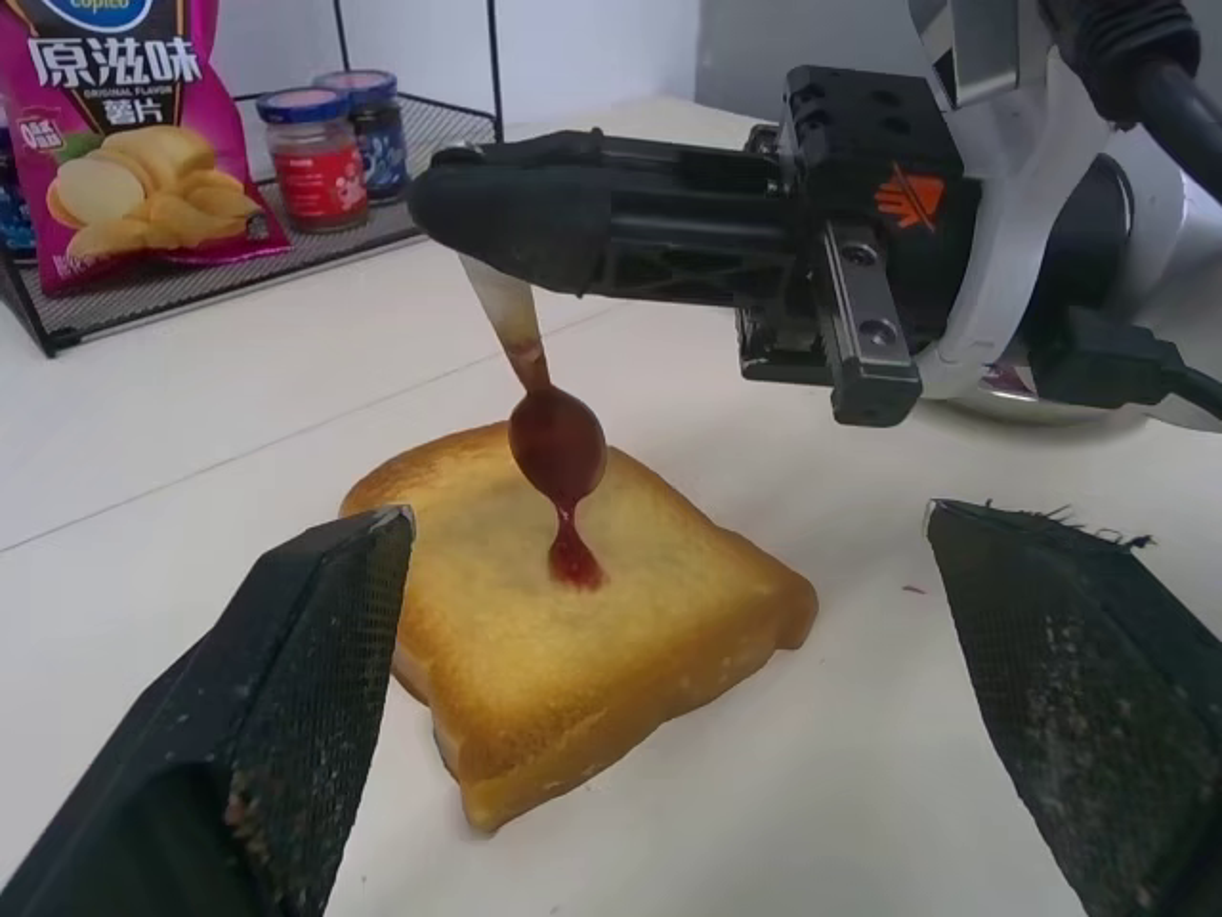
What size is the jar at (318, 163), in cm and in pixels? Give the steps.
Real size ≈ 9.2 cm
Opposite edges: (299, 89), (335, 229)
Size in the image = √((335 - 299)² + (229 - 89)²) = 145 px
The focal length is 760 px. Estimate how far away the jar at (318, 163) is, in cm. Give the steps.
Depth = focal length × real size / size in the image = 760 × 9.2 / 145 = 48.2 cm
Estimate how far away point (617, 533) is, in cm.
23.6
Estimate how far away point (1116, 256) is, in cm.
15.5
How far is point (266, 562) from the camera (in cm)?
7.6
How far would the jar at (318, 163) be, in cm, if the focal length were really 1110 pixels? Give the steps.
Depth = focal length × real size / size in the image = 1110 × 9.2 / 145 = 70.4 cm
